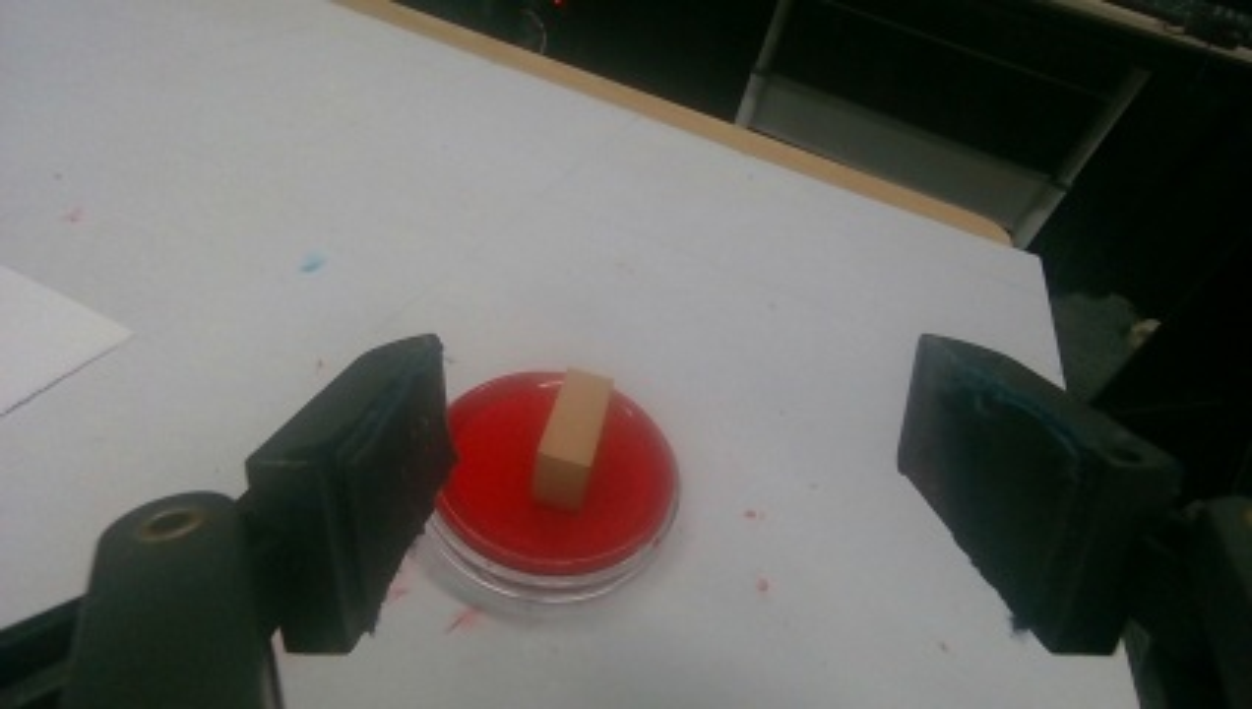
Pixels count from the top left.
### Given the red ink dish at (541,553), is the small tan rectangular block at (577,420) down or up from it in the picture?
up

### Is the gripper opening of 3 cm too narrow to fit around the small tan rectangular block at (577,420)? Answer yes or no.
No

